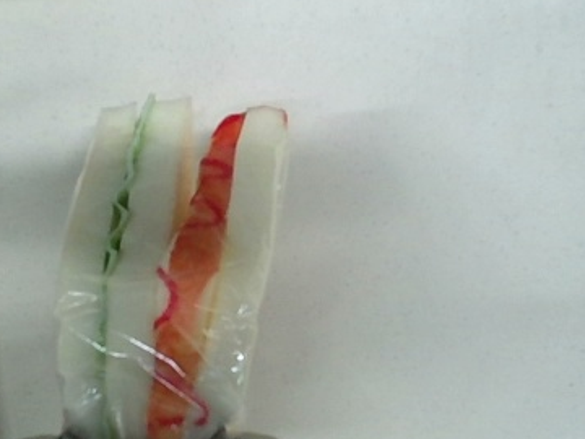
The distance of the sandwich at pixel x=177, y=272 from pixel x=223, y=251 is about 0.013 m.
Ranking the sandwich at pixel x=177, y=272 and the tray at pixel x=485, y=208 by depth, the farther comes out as the tray.
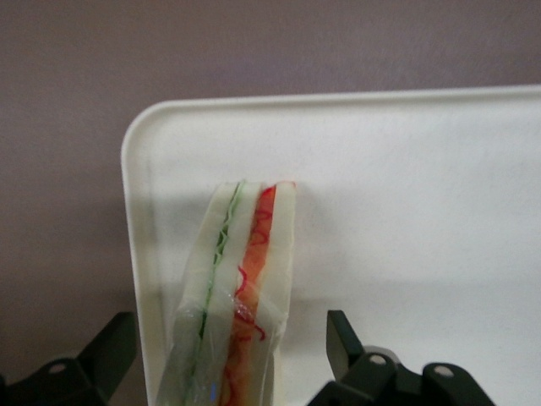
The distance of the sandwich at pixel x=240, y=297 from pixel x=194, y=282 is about 0.023 m.
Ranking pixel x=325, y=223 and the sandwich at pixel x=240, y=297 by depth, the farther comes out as pixel x=325, y=223.
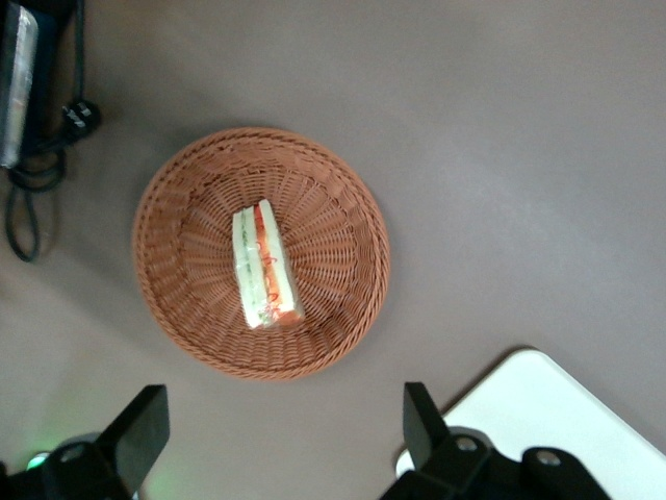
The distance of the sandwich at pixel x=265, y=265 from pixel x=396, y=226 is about 0.164 m.
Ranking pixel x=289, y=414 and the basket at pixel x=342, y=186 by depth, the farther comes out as pixel x=289, y=414.
